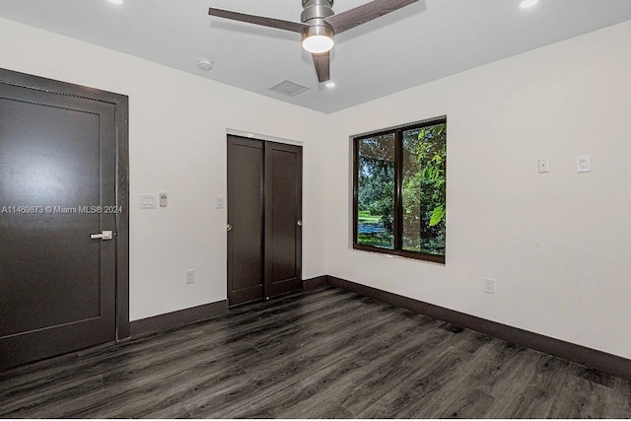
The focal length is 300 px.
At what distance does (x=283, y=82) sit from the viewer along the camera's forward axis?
11.2ft

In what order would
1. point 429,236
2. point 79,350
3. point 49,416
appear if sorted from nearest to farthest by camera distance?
point 49,416 → point 79,350 → point 429,236

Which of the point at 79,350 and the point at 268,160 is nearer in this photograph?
the point at 79,350

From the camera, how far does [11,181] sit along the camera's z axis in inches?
90.7

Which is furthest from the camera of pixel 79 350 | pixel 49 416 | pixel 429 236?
pixel 429 236

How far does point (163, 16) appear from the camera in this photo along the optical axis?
2.22m

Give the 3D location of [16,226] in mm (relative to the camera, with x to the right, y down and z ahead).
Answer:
(-2351, 124, 2332)

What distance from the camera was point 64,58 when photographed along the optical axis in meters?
2.51

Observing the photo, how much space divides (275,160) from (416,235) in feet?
6.81

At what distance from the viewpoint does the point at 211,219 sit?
3393 mm

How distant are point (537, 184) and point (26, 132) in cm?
429

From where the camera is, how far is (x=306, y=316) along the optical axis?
132 inches

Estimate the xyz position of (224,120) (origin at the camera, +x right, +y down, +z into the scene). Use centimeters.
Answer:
(-107, -106, 349)

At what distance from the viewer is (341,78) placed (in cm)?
329

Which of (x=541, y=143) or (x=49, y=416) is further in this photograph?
(x=541, y=143)

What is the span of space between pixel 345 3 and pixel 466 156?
1.92 m

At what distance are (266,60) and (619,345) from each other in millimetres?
3777

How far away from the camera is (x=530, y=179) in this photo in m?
2.66

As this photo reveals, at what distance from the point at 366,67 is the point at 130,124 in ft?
7.81

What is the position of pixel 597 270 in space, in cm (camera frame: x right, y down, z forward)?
(222, 47, 233)

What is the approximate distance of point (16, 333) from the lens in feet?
7.62

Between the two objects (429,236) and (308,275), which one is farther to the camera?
(308,275)

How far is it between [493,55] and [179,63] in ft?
9.93
